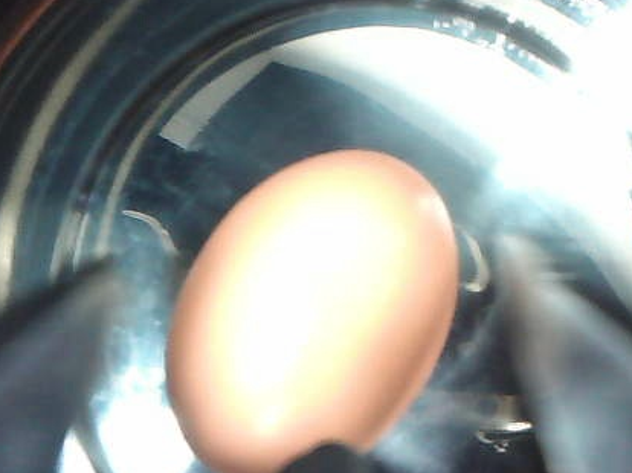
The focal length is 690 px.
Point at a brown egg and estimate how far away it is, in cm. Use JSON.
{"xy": [313, 313], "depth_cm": 9.0}
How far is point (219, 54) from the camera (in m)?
0.150
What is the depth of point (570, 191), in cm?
14.7
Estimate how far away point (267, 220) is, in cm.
9.8
